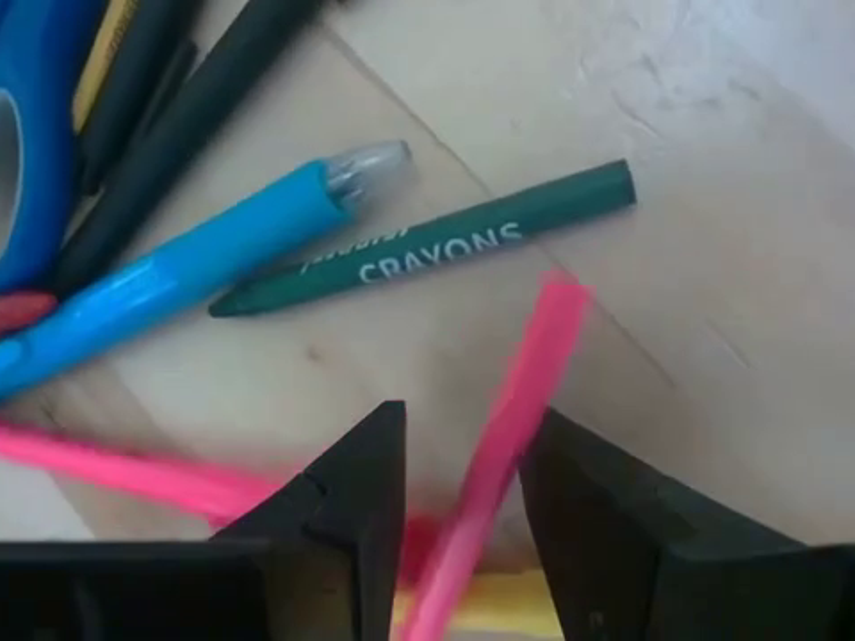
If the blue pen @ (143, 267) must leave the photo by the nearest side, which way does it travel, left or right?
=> left
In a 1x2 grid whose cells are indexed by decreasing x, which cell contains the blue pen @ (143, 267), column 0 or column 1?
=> column 1
